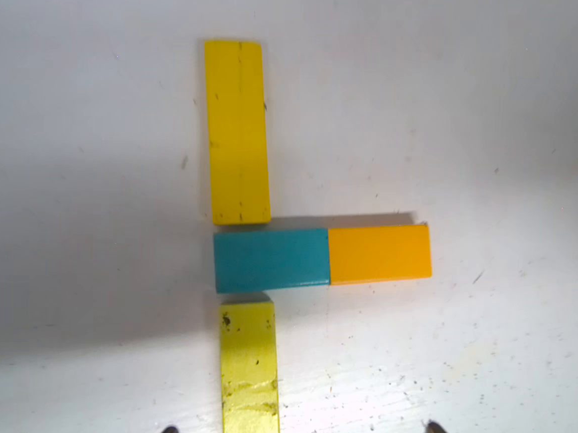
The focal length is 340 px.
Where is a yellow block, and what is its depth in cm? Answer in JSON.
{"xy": [232, 59], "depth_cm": 17.4}
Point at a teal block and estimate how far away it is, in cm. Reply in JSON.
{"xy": [262, 260], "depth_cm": 17.2}
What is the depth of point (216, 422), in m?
0.180
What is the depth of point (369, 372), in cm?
19.5
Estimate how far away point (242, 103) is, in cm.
17.4
